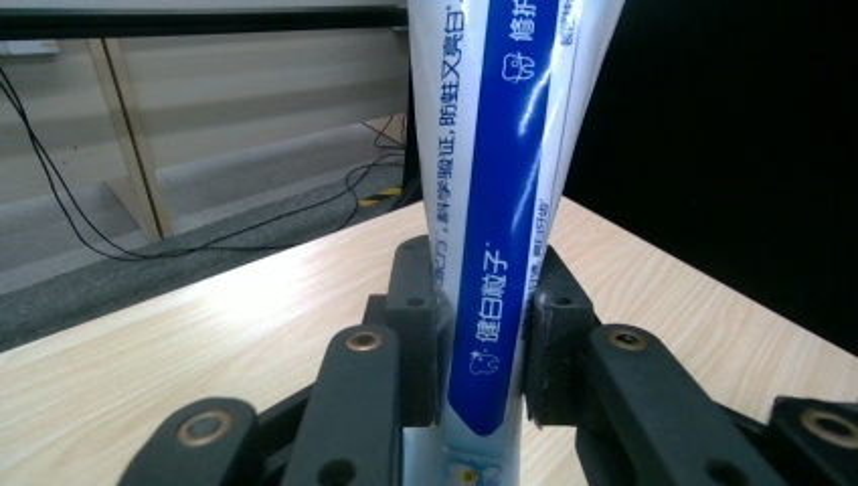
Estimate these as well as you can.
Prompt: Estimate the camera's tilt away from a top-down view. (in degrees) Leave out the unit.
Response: 54

